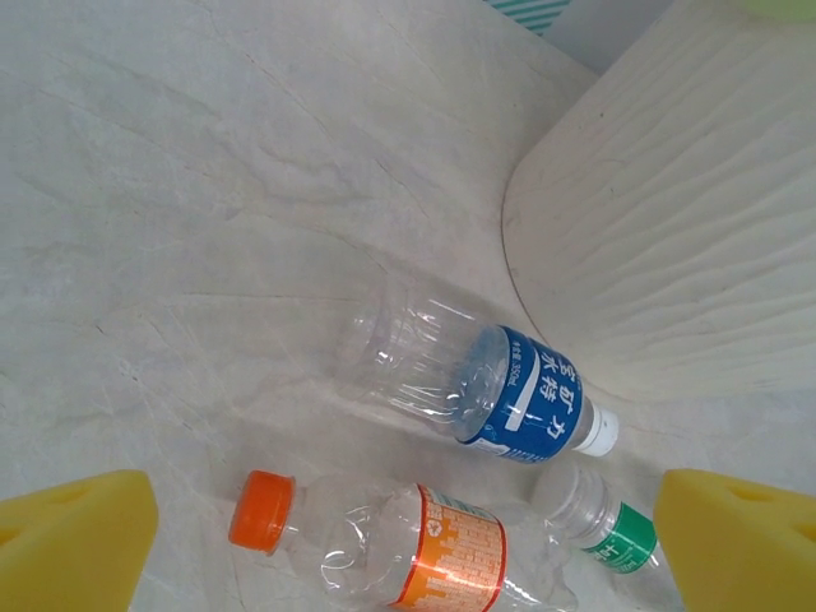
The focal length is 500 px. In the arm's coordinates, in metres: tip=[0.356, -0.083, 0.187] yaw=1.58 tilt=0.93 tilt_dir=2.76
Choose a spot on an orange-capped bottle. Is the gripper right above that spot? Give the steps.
Orange-capped bottle: at (397, 550)
Spot straight below the gripper: (260, 503)
Gap right in the picture ≈ 0.053 m
Gap up in the picture ≈ -0.018 m
Picture right, in the arm's axes = (cos(yaw), sin(yaw)) = (cos(1.58), sin(1.58)) = (-0.009, 1.000)
Picture up, in the arm's axes = (-sin(yaw), cos(yaw)) = (-1.000, -0.009)
Move = gap right × picture right + gap up × picture up = 0.053 × (-0.009, 1.000) + (-0.018) × (-1.000, -0.009) = (0.018, 0.053) m
New position = tip + move = (0.356, -0.083) + (0.018, 0.053) = (0.374, -0.030) m
Distance to move = √(0.018² + 0.053²) = 0.056 m
Lined up (within 0.02 m)? 0.056 ≥ 0.02, so no
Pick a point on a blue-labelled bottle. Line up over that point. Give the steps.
Blue-labelled bottle: at (491, 389)
Spot straight below the gripper: (260, 503)
Gap right in the picture ≈ 0.101 m
Gap up in the picture ≈ 0.051 m
Picture right, in the arm's axes = (cos(yaw), sin(yaw)) = (cos(1.58), sin(1.58)) = (-0.009, 1.000)
Picture up, in the arm's axes = (-sin(yaw), cos(yaw)) = (-1.000, -0.009)
Move = gap right × picture right + gap up × picture up = 0.101 × (-0.009, 1.000) + 0.051 × (-1.000, -0.009) = (-0.052, 0.101) m
New position = tip + move = (0.356, -0.083) + (-0.052, 0.101) = (0.304, 0.018) m
Distance to move = √((-0.052)² + 0.101²) = 0.114 m
Already lined up (within 0.02 m)? 0.114 ≥ 0.02, so no
